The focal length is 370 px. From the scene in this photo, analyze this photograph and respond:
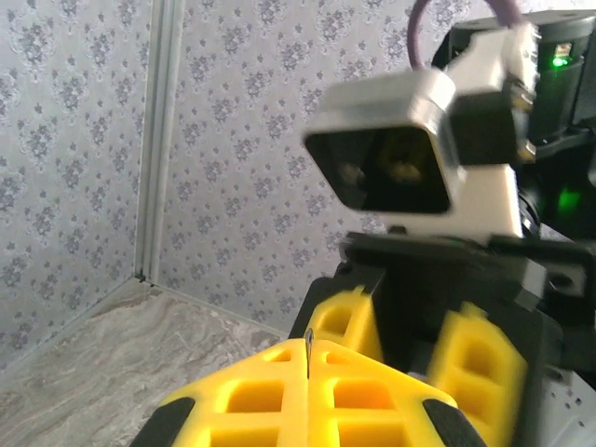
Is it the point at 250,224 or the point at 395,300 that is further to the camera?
the point at 250,224

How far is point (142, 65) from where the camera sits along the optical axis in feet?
2.215

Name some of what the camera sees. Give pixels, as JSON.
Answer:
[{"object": "keyring", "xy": [307, 343]}]

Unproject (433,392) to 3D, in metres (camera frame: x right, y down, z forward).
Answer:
(0.024, 0.030, 0.065)

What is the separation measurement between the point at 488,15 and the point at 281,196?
47.2 cm

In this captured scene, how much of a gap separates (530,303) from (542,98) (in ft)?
0.318

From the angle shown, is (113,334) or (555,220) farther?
(113,334)

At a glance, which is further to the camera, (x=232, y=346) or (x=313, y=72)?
(x=232, y=346)

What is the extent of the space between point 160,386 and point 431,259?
63.0 cm

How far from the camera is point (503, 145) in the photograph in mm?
100

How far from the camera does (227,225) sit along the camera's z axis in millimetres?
820

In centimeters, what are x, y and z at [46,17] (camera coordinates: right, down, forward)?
(-33.3, -26.9, 47.0)

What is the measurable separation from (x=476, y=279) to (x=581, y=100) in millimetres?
116

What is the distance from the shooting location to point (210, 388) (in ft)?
0.220

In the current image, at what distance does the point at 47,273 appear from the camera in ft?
2.014

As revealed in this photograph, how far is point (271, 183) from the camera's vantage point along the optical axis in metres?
0.758

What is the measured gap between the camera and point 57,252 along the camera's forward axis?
0.622 m

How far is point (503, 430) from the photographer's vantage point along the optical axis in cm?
9.0
